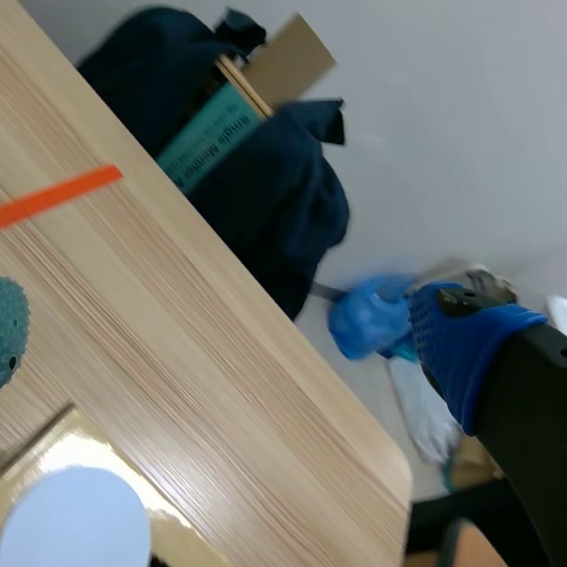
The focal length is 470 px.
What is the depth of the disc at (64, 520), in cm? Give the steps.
Actual size ≈ 6.9 cm
Endpoints: (6, 520), (148, 520)
Apparent size = 148 - 6 = 142 px
Distance from the camera = focal length × actual size / apparent size = 470 × 6.9 / 142 = 22.8 cm
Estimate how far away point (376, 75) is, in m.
1.127
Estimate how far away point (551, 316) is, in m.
1.824
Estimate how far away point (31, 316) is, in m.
0.369
